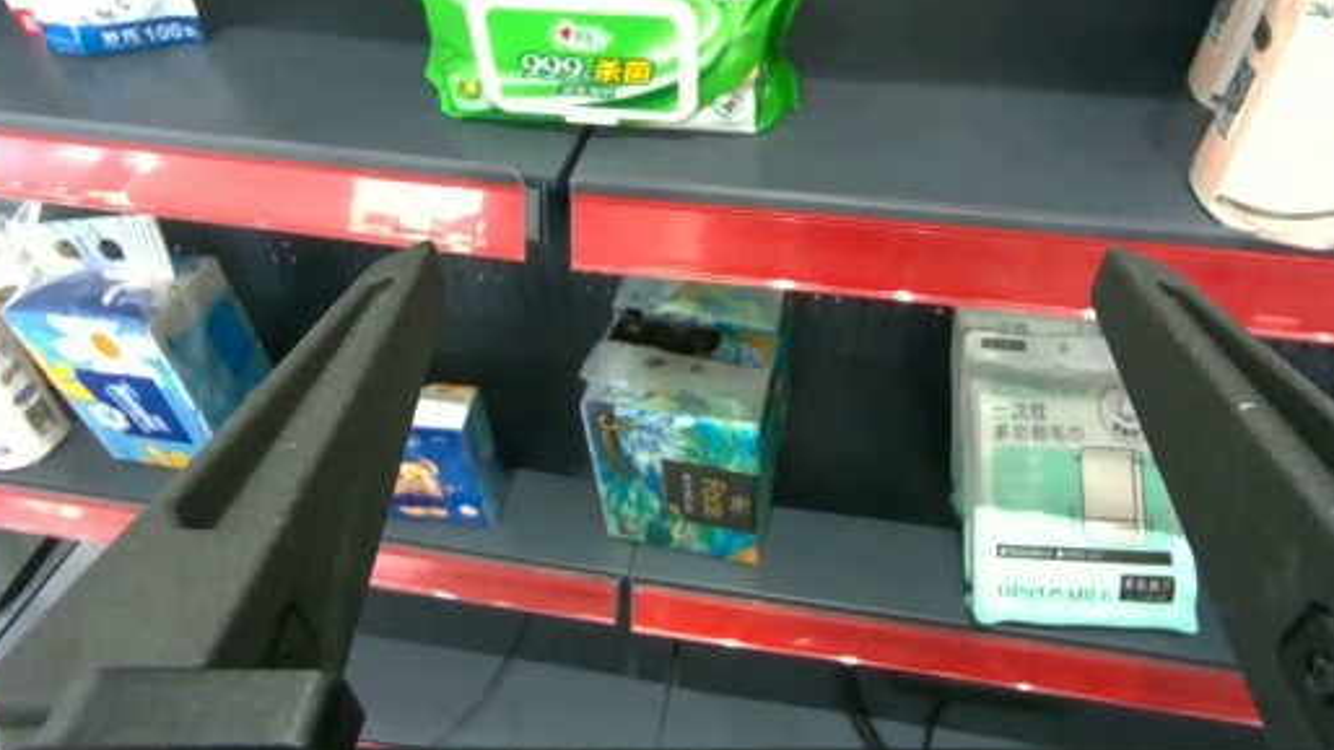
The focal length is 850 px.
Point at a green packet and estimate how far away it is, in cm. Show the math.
Position in the image: (611, 11)
Endpoints: (423, 7), (789, 22)
Size in the image = sqrt((789 - 423)**2 + (22 - 7)**2) = 366 px
Real size ~ 18.5 cm
Depth = focal length * real size / size in the image = 850 * 18.5 / 366 = 43.0 cm
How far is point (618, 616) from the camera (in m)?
0.703
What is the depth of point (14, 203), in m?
0.663
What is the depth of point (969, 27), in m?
0.564
